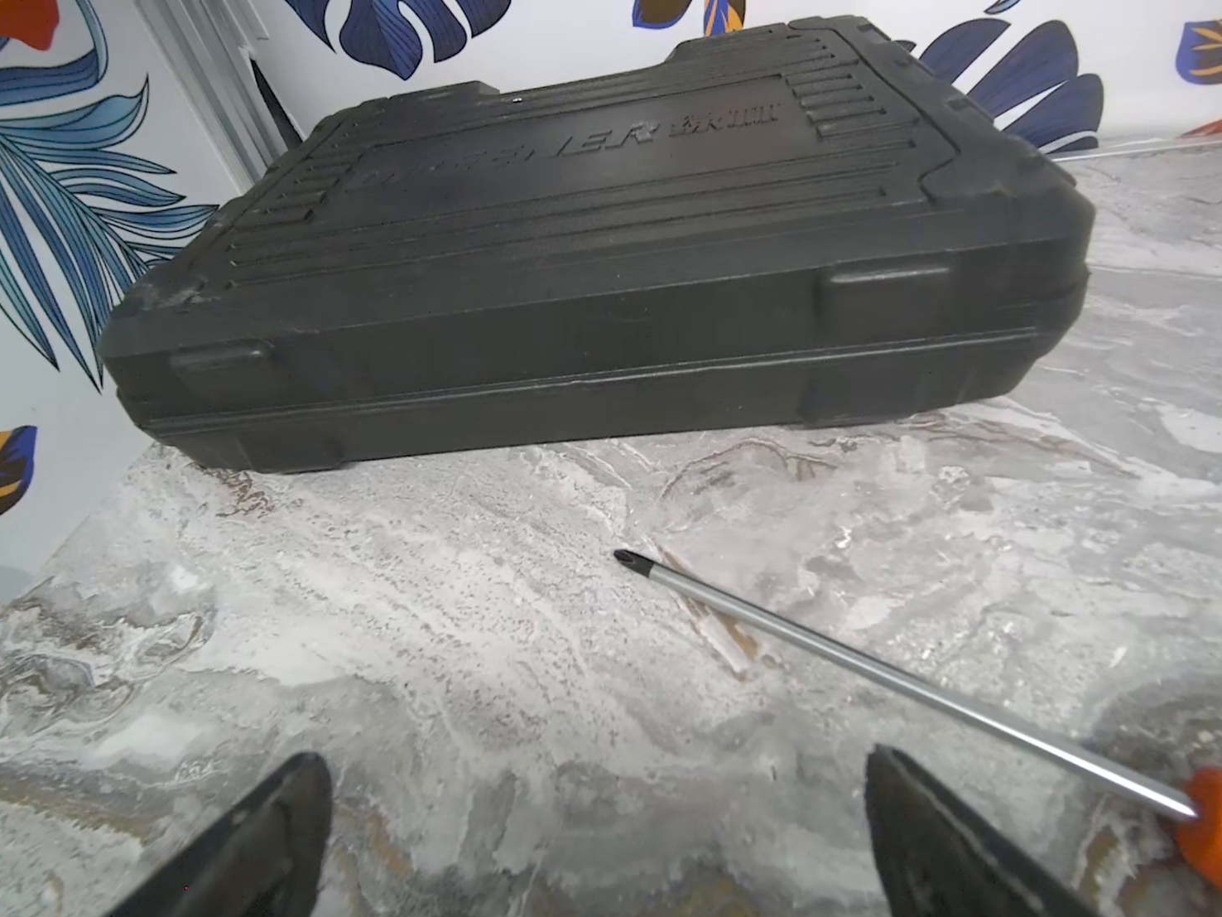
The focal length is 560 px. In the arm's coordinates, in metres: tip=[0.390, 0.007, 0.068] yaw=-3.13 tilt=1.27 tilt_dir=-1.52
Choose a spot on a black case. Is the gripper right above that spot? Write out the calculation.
Black case: pixel (753, 233)
Where the gripper would land: (635, 878)
Error right in the image ≈ 0.055 m
Error up in the image ≈ 0.149 m
Image right, in the arm's axes = (cos(yaw), sin(yaw)) = (cos(-3.13), sin(-3.13)) = (-1.000, -0.012)
Image up, in the arm's axes = (-sin(yaw), cos(yaw)) = (0.012, -1.000)
Move = error right × image right + error up × image up = 0.055 × (-1.000, -0.012) + 0.149 × (0.012, -1.000) = (-0.053, -0.150) m
Goal = tip + move = (0.390, 0.007) + (-0.053, -0.150) = (0.337, -0.143) m
Length of the move = √((-0.053)² + (-0.150)²) = 0.159 m
Lined up (within 0.02 m)? 0.159 ≥ 0.02, so no
